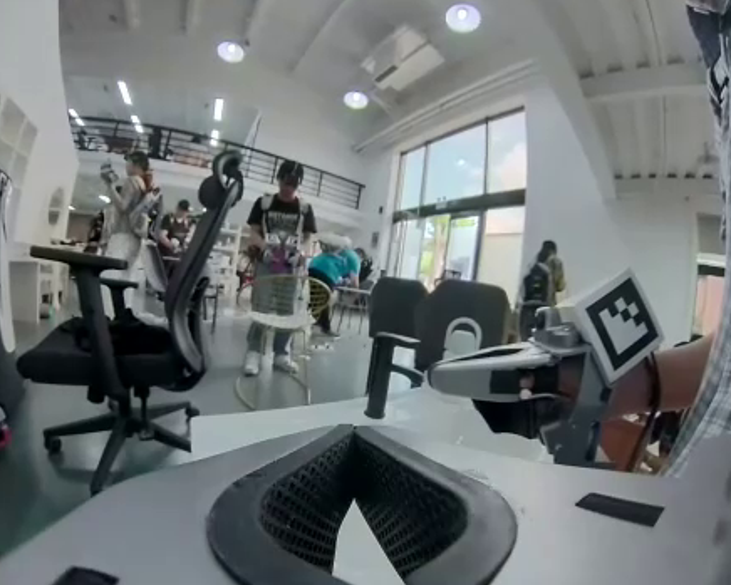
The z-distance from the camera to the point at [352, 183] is 6.7m.
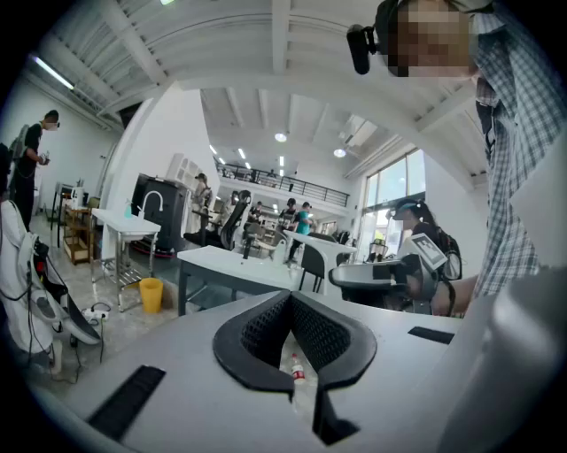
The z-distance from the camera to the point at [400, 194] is 3.7m.
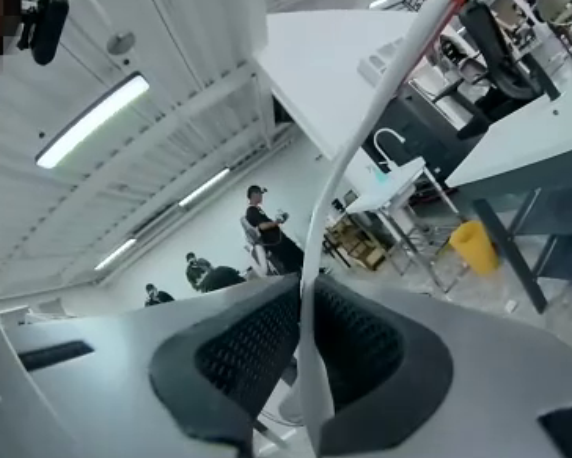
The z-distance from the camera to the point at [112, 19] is 1.1m.
